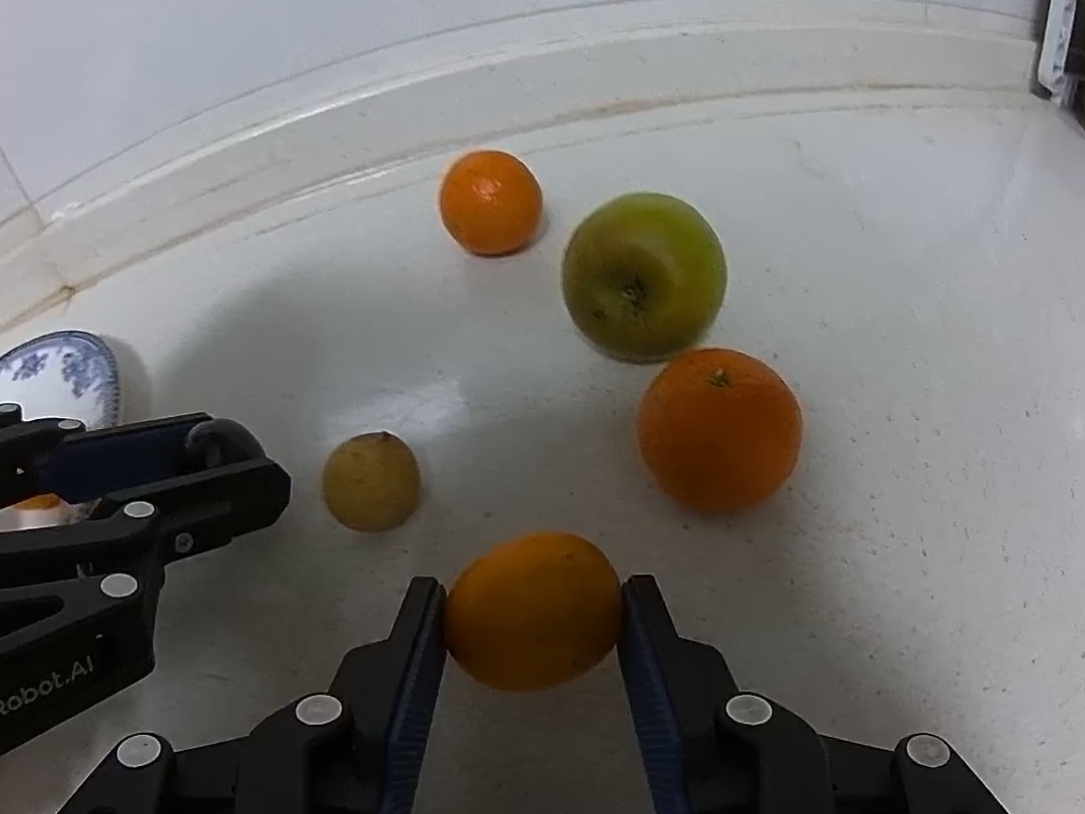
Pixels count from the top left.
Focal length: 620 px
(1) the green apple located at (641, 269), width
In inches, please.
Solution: Approximately 1.8 in.
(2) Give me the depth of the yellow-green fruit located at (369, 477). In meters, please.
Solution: Approximately 0.150 m.
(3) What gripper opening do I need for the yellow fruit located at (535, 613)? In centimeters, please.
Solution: Approximately 3.2 cm.
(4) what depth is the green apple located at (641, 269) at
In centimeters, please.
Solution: Approximately 16.0 cm.
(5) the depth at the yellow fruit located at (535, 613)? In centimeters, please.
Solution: Approximately 10.4 cm.
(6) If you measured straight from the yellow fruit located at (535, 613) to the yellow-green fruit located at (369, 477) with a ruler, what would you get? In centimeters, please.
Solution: Approximately 6.5 cm.
